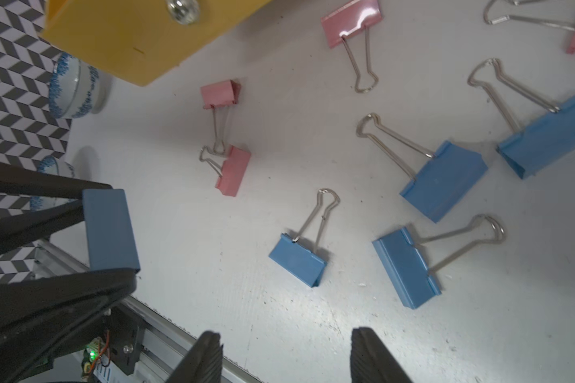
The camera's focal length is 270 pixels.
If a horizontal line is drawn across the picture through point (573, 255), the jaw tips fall below it.
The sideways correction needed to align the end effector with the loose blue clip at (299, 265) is 1.0 inches right.
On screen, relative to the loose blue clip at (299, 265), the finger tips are lower.
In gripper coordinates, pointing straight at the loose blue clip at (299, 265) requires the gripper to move down.
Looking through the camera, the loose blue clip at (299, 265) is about 9.3 inches away.
